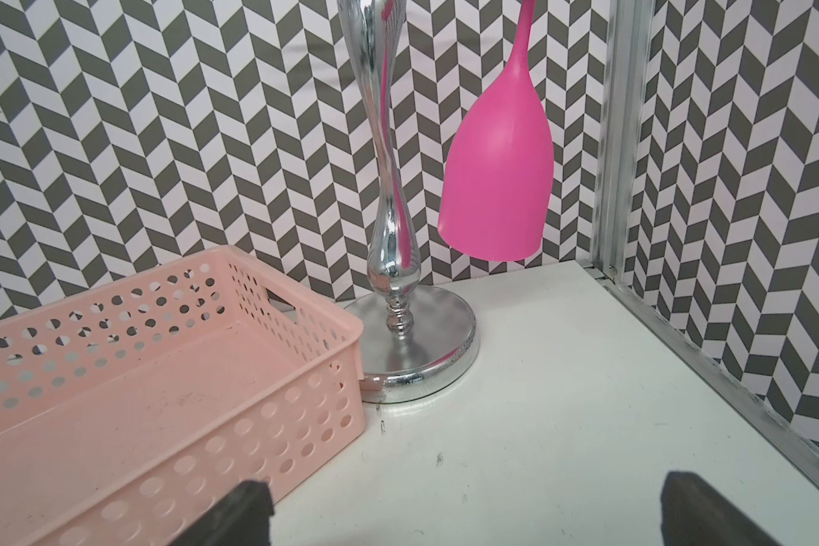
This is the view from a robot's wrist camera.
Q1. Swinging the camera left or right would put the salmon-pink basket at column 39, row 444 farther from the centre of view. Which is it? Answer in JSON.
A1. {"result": "right"}

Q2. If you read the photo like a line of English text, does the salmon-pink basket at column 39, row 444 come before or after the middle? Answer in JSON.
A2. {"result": "before"}

